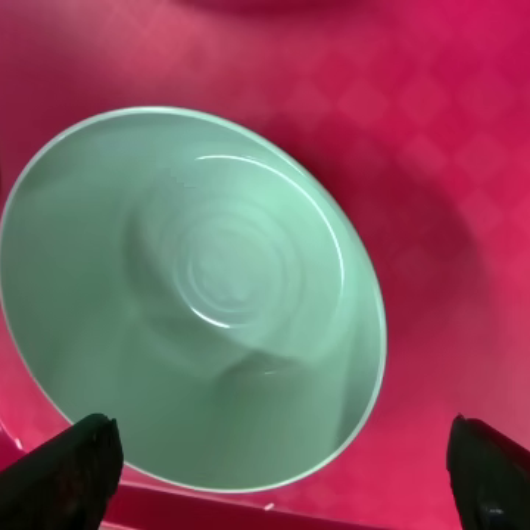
lateral correction for the green bowl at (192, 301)	left
the green bowl forward separation from the gripper tips along the gripper's pointing direction (cm)	9
